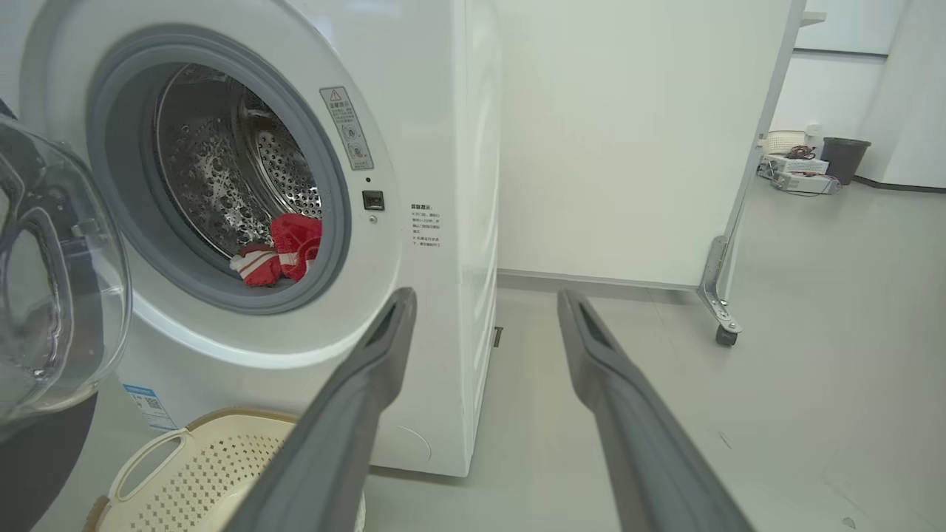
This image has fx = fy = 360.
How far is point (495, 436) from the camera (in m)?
0.62
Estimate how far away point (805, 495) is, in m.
0.52
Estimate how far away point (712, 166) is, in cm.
79.3
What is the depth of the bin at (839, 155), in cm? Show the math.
Actual size ≈ 23.6 cm
Edge pixels: (823, 146), (858, 165)
Size in the image = sqrt((858 - 823)^2 + (165 - 146)^2) = 40 px
Depth = focal length * actual size / size in the image = 360 * 23.6 / 40 = 212.4 cm
